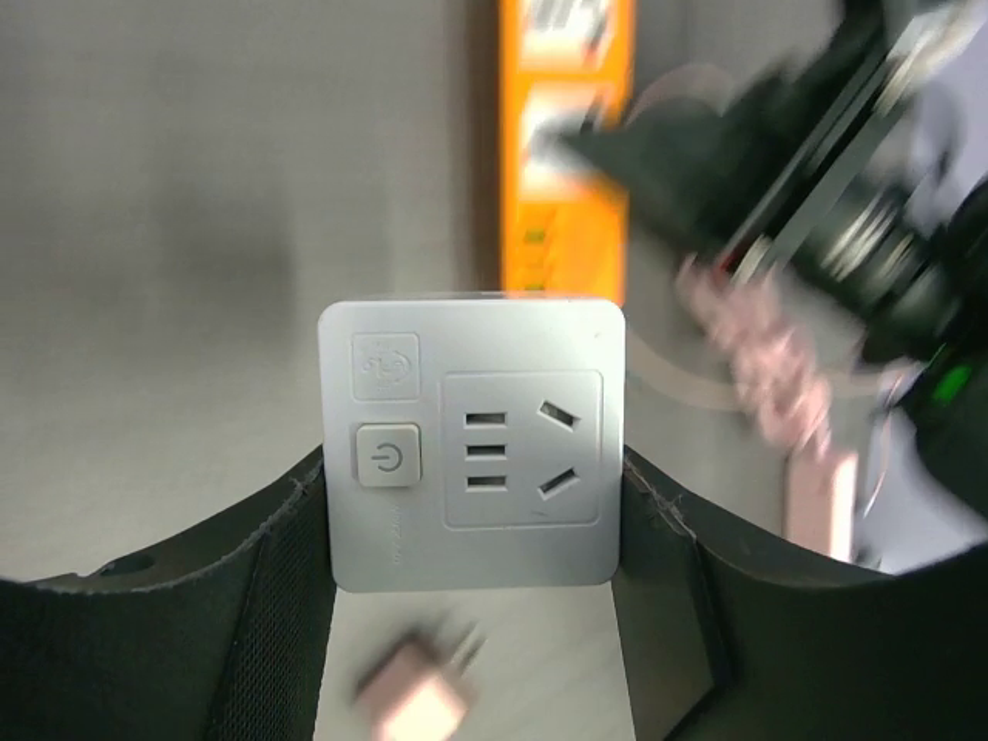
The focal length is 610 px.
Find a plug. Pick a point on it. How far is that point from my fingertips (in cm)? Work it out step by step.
Where the fingertips would meet: at (481, 448), depth ≈ 14.9 cm
Plug: at (474, 409), depth ≈ 11.5 cm
Forward = object depth - fingertip depth = 11.5 - 14.9 = -3.4 cm
Right of the fingertips ≈ -0.1 cm
Down from the fingertips ≈ -1.1 cm
Straight-line distance = √(forward² + right² + down²) = √((-3.4)² + (-0.1)² + (-1.1)²) = 3.6 cm
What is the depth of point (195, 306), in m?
0.21
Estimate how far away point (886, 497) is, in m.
0.67
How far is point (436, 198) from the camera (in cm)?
25.7
